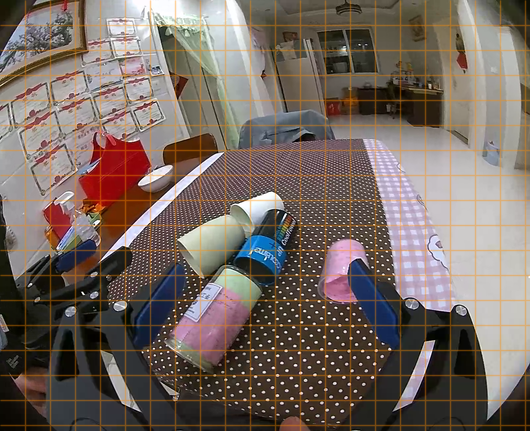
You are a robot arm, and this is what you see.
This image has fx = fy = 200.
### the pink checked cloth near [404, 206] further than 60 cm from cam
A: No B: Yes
A: No

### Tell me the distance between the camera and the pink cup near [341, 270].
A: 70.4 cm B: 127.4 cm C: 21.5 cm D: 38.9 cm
C: 21.5 cm

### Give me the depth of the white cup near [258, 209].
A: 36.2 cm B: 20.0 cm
A: 36.2 cm

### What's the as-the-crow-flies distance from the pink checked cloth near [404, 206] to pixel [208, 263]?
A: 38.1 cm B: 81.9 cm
A: 38.1 cm

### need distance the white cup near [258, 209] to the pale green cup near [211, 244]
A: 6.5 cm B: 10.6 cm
B: 10.6 cm

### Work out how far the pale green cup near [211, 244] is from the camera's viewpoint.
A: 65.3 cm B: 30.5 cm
B: 30.5 cm

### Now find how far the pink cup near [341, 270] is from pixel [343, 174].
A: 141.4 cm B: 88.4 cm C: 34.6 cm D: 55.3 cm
C: 34.6 cm

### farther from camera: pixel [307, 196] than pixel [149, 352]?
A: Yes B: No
A: Yes

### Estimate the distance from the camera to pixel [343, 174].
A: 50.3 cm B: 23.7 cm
A: 50.3 cm

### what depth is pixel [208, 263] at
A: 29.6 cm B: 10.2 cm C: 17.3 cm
A: 29.6 cm

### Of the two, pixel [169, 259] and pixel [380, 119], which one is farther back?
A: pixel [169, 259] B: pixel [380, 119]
B: pixel [380, 119]

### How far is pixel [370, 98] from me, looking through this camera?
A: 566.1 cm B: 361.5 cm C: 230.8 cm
B: 361.5 cm

